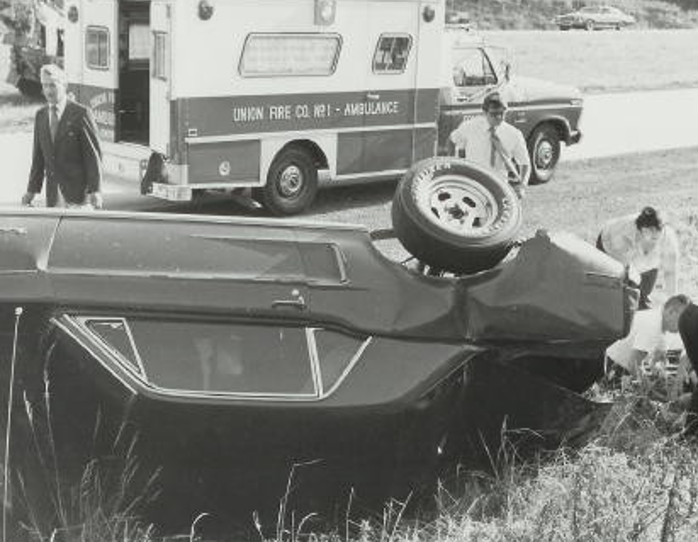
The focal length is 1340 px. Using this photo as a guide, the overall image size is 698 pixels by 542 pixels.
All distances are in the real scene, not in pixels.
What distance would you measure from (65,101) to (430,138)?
19.4 feet

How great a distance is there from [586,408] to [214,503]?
168 cm

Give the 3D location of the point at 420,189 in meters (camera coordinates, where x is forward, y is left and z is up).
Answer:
(6.06, -0.32, 0.37)

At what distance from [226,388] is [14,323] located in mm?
825

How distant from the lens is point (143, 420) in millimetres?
5093

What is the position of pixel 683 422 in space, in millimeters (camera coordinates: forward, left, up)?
(6614, -1676, -758)

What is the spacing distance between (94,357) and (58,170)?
4.25 meters

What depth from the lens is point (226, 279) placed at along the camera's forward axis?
525 cm

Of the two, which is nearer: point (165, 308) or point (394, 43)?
point (165, 308)

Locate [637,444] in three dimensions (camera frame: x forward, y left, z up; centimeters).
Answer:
(642, -140, -84)

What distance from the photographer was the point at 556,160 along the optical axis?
50.8 ft

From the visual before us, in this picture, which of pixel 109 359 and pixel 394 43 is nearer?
pixel 109 359

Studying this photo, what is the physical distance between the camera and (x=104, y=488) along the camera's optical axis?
16.9ft

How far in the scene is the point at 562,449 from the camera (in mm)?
5852

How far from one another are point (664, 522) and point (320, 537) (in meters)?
1.43

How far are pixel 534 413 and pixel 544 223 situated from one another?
7.06 metres

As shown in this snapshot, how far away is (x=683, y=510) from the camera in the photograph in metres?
5.48

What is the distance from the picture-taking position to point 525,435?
5.71 m

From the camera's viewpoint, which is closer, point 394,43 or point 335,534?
point 335,534

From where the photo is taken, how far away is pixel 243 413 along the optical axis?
17.0ft

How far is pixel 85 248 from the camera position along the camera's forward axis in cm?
524
